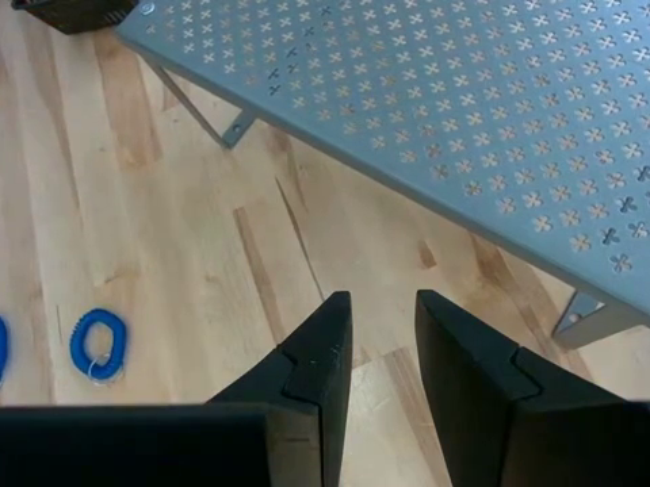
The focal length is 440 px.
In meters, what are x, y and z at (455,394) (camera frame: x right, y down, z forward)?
(0.024, 0.028, 0.079)

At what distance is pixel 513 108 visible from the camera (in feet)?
0.654

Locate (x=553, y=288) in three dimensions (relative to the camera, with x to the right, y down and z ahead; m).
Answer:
(0.160, 0.032, 0.298)

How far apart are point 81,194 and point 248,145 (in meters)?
0.161

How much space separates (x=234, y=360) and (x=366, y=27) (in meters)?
0.246

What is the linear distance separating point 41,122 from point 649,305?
526 millimetres

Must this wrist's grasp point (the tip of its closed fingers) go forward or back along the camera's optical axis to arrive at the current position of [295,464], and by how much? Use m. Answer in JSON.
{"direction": "back", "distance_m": 0.064}

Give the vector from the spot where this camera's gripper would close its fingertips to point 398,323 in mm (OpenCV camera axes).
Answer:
(37, 40, 207)

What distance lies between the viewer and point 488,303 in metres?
0.306

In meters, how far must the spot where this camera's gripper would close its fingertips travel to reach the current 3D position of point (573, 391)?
0.052

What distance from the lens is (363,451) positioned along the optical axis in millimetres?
297

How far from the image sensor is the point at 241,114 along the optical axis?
0.397 m

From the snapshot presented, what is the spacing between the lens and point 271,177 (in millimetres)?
376

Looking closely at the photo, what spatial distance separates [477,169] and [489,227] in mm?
28

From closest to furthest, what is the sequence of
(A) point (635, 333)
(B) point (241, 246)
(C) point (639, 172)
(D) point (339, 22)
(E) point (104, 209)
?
(C) point (639, 172) → (D) point (339, 22) → (A) point (635, 333) → (B) point (241, 246) → (E) point (104, 209)

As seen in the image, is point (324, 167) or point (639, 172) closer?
point (639, 172)

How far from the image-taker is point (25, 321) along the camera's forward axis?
0.382m

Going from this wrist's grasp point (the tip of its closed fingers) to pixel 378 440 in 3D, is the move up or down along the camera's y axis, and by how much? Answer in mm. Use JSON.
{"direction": "down", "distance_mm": 116}

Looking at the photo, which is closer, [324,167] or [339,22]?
[339,22]

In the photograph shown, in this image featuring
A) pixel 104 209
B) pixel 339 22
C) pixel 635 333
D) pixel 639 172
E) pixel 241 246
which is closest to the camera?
pixel 639 172

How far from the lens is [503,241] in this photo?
186 mm

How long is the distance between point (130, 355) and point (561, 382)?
13.83 inches

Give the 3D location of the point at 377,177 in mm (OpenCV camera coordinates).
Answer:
(25, -31, 210)

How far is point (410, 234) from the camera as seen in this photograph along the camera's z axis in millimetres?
334

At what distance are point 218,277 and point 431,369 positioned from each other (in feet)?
0.932

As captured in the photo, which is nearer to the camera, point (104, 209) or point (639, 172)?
point (639, 172)

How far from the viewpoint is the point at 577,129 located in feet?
0.624
